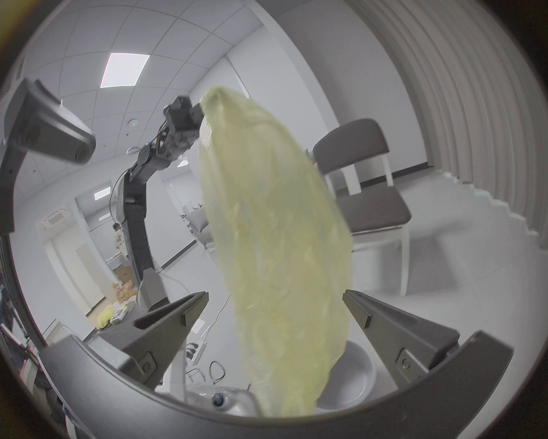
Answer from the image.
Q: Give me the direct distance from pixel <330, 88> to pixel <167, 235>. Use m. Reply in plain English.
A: Close to 4.17 m.
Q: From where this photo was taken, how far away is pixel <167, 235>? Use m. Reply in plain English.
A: Close to 3.02 m.
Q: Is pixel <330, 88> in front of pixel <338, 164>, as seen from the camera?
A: No
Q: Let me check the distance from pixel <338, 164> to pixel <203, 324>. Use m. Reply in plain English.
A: They're about 1.45 m apart.
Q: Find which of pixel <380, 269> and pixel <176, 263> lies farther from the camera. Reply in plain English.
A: That would be pixel <176, 263>.
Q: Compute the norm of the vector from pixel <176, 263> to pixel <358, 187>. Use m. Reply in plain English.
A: roughly 3.58 m
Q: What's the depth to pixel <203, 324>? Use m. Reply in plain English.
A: Pixel <203, 324> sits about 0.93 m away.
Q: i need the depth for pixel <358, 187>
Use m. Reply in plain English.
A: I'd say 1.29 m.
